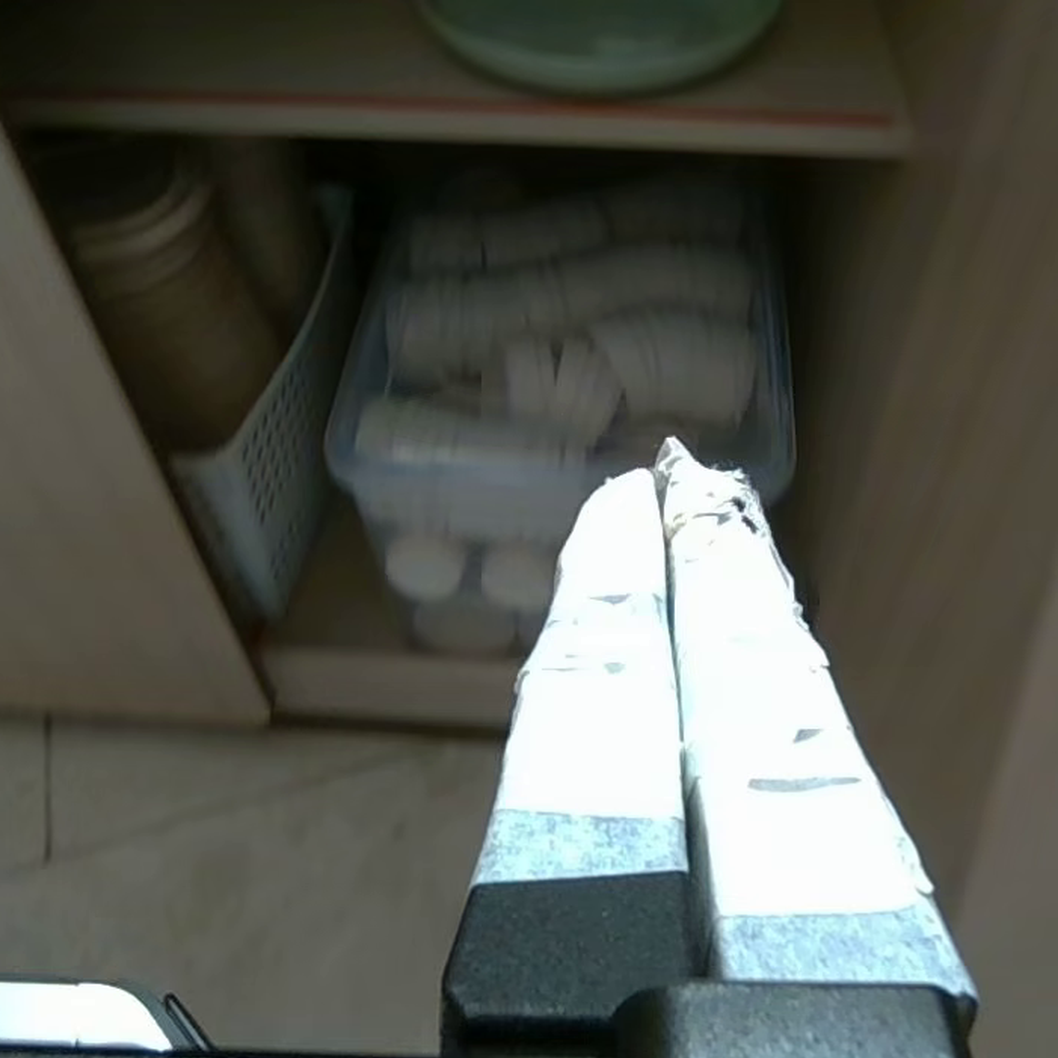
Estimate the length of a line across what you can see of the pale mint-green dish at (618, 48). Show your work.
Real size ≈ 15.3 cm
Endpoints: (452, 48), (746, 48)
Size in pixels = 746 - 452 = 294 px
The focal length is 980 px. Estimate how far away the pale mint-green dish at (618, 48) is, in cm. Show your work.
Distance = focal length · real size / size in pixels = 980 · 15.3 / 294 = 51.0 cm
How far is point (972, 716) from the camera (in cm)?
40.1
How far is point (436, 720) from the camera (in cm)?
83.4
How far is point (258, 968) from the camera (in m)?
0.70
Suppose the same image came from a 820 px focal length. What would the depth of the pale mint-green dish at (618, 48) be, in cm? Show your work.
Distance = focal length · real size / size in pixels = 820 · 15.3 / 294 = 42.7 cm
